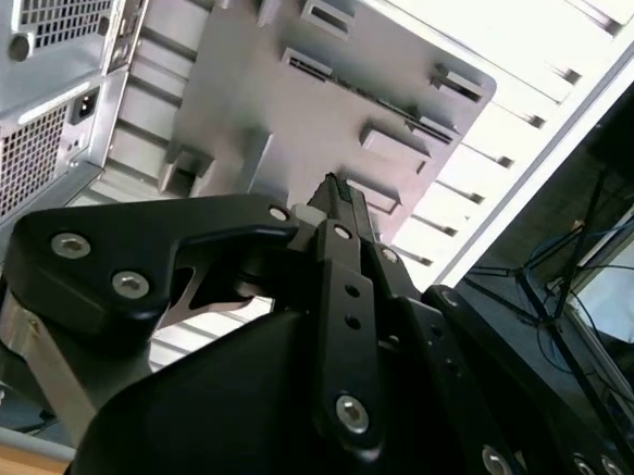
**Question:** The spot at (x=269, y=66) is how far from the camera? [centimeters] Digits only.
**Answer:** 32.2

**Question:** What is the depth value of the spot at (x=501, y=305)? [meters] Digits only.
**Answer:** 1.457

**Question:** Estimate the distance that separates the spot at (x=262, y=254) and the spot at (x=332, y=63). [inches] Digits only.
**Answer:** 9.7

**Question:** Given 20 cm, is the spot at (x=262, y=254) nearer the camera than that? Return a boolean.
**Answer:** true

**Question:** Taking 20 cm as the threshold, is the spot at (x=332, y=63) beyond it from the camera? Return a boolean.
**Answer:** true

